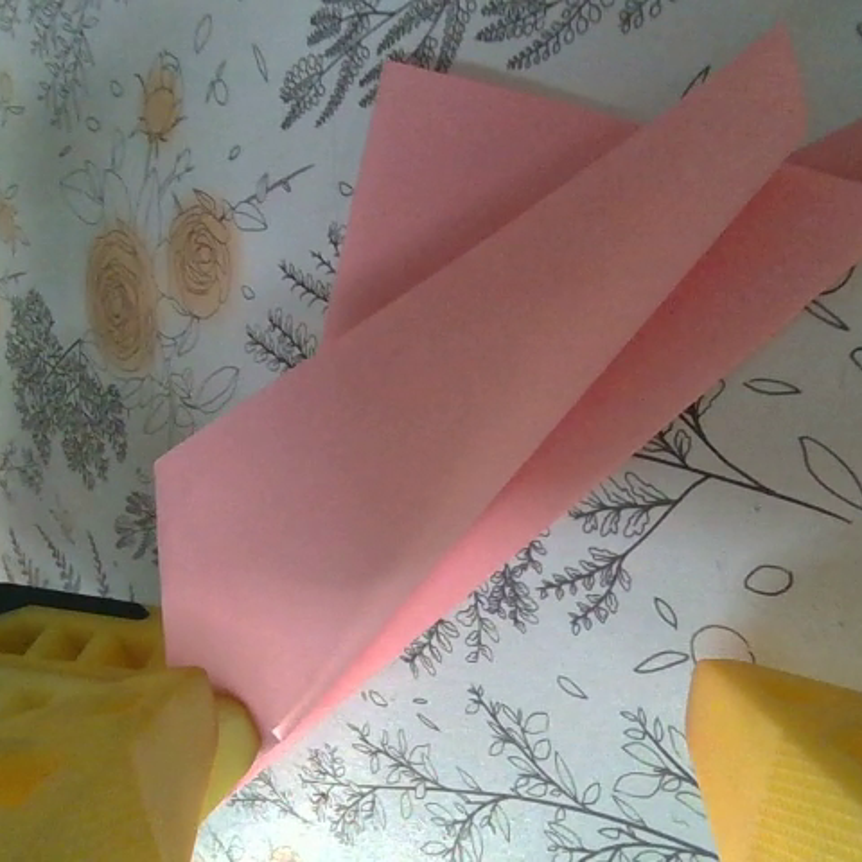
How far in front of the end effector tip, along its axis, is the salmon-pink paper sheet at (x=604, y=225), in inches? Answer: 0.8 in
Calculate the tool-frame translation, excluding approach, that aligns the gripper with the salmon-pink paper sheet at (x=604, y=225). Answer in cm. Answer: right 1.9 cm / up 5.8 cm
